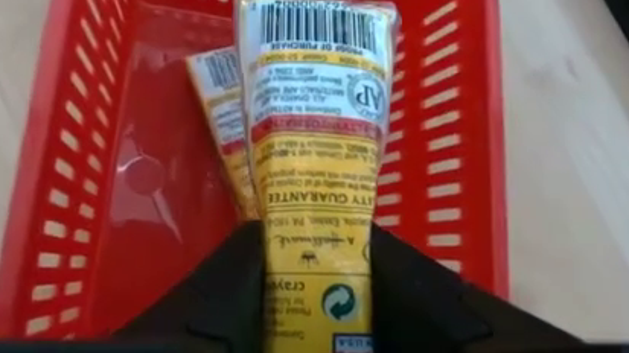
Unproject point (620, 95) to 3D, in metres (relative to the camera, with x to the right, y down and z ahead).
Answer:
(0.134, -0.036, 0.232)

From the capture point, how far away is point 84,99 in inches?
4.66

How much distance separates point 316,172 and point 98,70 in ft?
0.25

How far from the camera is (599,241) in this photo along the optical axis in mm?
213

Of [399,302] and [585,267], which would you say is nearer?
[399,302]

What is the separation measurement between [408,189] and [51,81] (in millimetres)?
110

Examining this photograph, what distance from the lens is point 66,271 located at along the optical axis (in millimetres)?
120

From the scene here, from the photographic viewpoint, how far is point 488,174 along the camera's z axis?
0.444 ft

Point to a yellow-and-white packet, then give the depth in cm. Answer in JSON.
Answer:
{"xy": [311, 168], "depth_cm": 8.5}

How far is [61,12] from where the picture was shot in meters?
0.10

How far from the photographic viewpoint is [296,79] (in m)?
0.09

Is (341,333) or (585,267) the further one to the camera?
(585,267)

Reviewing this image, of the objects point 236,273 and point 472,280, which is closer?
point 236,273

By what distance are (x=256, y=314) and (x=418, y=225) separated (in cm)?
9.0

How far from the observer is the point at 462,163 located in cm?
14.4

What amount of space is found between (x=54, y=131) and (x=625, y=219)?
22.0 cm

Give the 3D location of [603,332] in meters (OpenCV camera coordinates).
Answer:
(0.110, 0.060, 0.205)

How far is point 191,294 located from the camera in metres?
0.07
